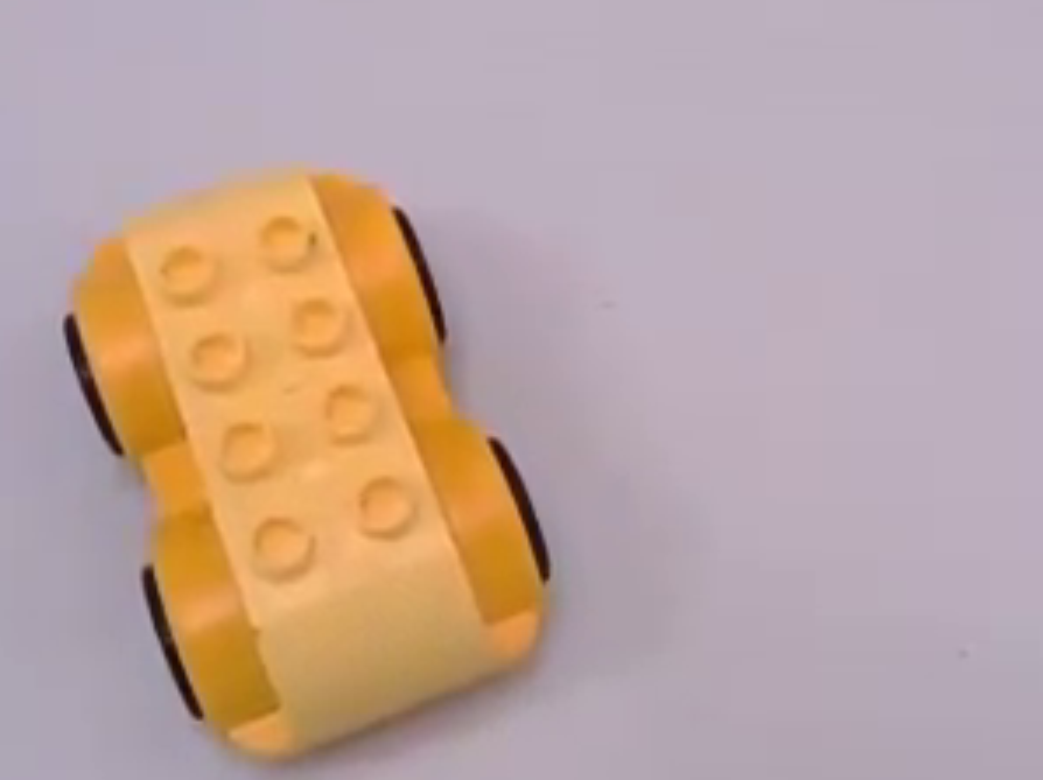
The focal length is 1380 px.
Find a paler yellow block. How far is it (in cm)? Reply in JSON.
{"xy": [344, 564], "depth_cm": 19.9}
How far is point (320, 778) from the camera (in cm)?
22.4
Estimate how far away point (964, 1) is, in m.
0.30
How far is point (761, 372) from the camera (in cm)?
26.0
